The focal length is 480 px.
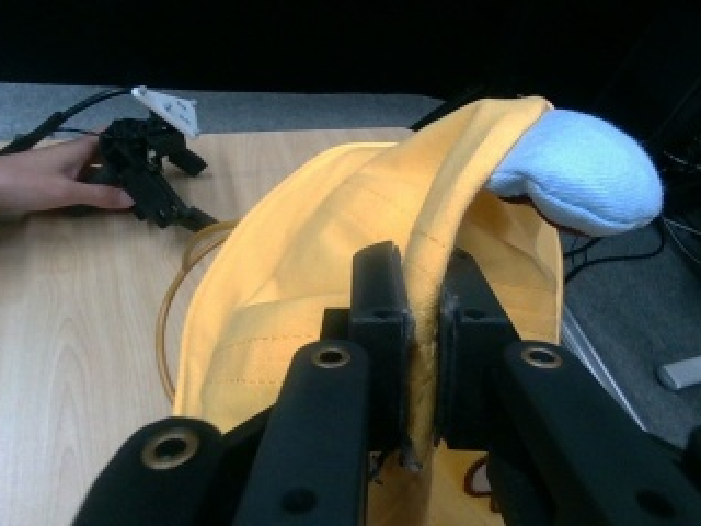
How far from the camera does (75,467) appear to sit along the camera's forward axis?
360mm

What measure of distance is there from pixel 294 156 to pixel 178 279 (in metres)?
0.245

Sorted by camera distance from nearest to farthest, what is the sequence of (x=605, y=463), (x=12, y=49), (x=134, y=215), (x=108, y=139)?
1. (x=605, y=463)
2. (x=108, y=139)
3. (x=134, y=215)
4. (x=12, y=49)

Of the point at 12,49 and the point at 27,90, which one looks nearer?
the point at 12,49

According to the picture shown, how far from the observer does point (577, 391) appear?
0.063 m

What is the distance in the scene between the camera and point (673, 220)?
1.797 metres

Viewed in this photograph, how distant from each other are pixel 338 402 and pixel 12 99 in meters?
1.743

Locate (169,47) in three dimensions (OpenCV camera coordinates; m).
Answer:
(-0.549, -0.657, 1.453)

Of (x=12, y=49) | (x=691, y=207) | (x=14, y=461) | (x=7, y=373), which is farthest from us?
(x=691, y=207)

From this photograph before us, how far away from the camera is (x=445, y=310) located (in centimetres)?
8.3

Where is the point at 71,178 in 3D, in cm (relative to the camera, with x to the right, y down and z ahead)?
(-26.3, -8.0, 45.2)

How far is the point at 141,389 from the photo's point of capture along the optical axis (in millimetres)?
406

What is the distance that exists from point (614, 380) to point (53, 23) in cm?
182.7

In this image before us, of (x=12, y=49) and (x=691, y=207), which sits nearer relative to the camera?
(x=12, y=49)

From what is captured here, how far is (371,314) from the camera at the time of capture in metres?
0.078

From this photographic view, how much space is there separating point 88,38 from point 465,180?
161.7 centimetres

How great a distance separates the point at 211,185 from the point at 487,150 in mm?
516

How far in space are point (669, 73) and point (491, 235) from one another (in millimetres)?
1328

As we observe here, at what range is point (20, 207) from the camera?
43.2 centimetres

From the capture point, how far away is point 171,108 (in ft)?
1.421

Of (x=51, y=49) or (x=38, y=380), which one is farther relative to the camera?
(x=51, y=49)

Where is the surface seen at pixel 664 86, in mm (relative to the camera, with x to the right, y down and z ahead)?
(788, -442, 1167)

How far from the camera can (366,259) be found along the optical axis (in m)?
0.100
